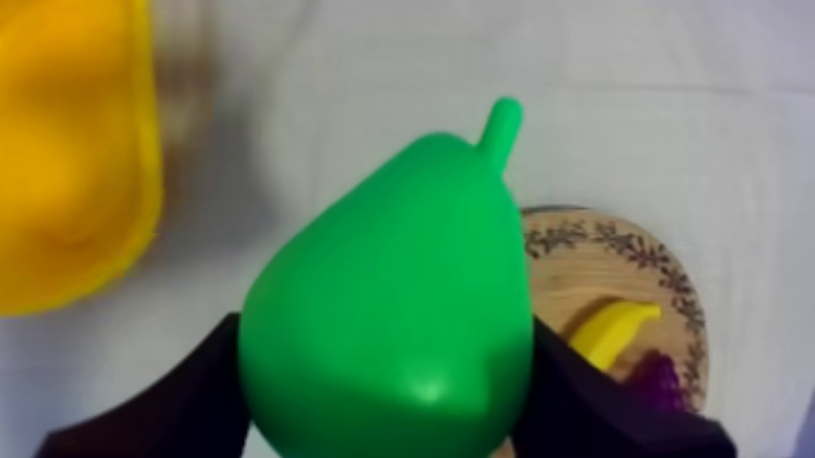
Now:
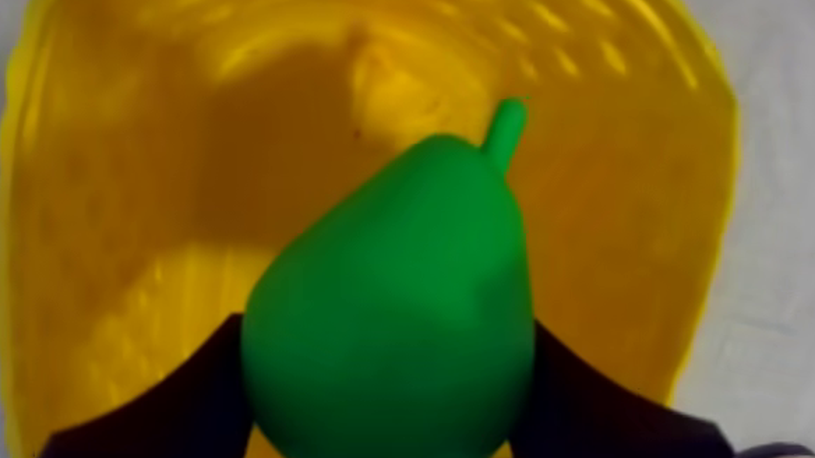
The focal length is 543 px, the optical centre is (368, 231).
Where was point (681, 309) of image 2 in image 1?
[143, 64]
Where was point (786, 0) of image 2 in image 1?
out of view
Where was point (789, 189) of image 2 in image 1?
[404, 6]
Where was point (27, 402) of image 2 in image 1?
out of view
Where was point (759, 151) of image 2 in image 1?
out of view
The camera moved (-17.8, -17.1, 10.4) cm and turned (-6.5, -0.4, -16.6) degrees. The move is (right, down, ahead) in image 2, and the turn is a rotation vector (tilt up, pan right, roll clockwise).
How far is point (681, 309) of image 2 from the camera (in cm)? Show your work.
In image 1: (143, 64)
Lens distortion: too large to triangulate
Depth by eye ≈ 14.3 cm
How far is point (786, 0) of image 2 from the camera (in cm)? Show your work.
In image 1: out of view, so can't triangulate
Depth by eye ≈ 23.7 cm
